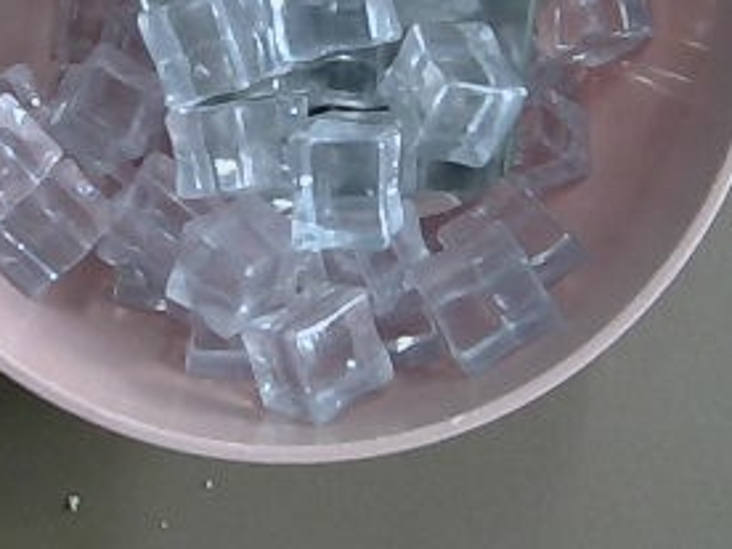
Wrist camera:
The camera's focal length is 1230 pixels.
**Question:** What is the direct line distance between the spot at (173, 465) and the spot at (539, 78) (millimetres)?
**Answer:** Looks like 143 mm.

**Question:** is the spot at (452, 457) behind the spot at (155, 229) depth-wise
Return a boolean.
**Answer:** True

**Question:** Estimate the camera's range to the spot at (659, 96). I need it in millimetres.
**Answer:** I'd say 294 mm.

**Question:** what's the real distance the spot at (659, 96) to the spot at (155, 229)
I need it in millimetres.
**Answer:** roughly 122 mm

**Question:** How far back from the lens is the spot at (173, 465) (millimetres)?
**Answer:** 338 mm, roughly.

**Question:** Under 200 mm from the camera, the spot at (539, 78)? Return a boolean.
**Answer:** False

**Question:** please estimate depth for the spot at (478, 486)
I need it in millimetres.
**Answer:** Approximately 347 mm.

